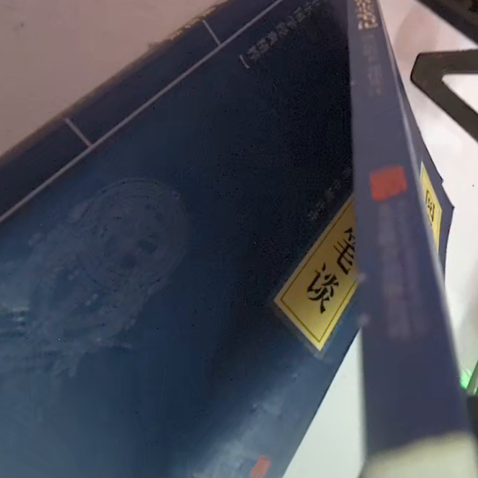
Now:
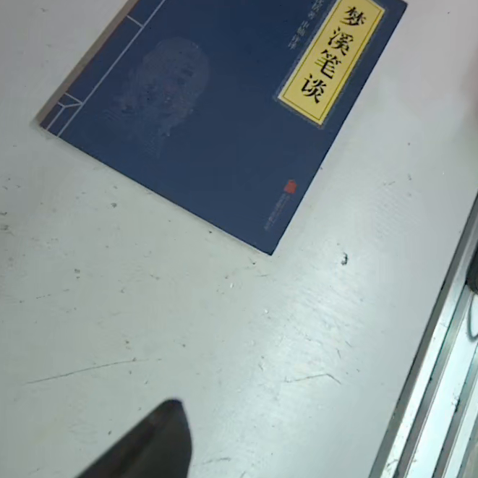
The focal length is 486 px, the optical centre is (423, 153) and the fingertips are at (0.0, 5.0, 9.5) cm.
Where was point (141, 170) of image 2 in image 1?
out of view
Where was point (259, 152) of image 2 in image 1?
[223, 399]
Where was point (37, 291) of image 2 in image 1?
out of view
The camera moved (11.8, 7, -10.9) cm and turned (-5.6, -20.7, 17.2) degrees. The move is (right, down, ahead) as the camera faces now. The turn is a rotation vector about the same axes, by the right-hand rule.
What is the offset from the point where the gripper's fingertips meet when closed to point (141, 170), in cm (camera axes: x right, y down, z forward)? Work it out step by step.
Same point in image 1: out of view, so can't triangulate
Estimated depth: about 26.4 cm
Right of the camera = (x - centre x) * depth / focal length = (141 - 423) * 26.4 / 486 = -15.3 cm
Down from the camera = (y - centre y) * depth / focal length = (170 - 153) * 26.4 / 486 = 0.9 cm
From the fingertips = (right, down, depth) - fingertips = (-15.3, 0.9, 26.4) - (0.0, 5.0, 9.5) = (-15.3, -4.1, 16.9) cm
If I closed now, would that point be between the fingertips? no
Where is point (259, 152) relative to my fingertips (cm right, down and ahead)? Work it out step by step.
Same point in image 1: (223, 399)
Lens distortion: small
Corrected for the turn = (223, 399) rotated by (5.6, 20.7, -17.2) degrees = (476, 350)
Shift in x = 476 - 259 = 217 px
Pixels from centre = 476 - 423 = 53 px
Depth = (focal length * move right - pixels from centre * move ahead) / shift = (486 * 11.8 - 53 * (-10.9)) / 217 = (5734.8 - (-577.7)) / 217 = 6312.5 / 217 = 29.1 cm
Right of the camera = (x - centre x) * depth / focal length = (259 - 423) * 29.1 / 486 = -9.8 cm
Down from the camera = (y - centre y) * depth / focal length = (152 - 153) * 29.1 / 486 = -0.1 cm
From the fingertips = (right, down, depth) - fingertips = (-9.8, -0.1, 29.1) - (0.0, 5.0, 9.5) = (-9.8, -5.1, 19.6) cm
If I closed now, would that point be between the fingertips? no
